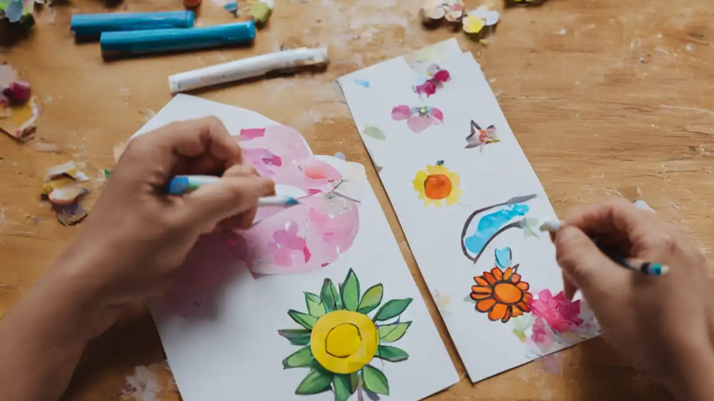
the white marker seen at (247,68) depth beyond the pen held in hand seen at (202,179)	11.0 cm
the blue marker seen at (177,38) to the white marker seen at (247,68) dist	6.7 cm
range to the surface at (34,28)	84.2 cm
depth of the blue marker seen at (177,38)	83.3 cm
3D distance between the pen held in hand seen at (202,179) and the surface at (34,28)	25.4 cm
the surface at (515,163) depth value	80.6 cm
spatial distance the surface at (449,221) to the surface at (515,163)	7.6 cm
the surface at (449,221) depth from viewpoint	78.4 cm
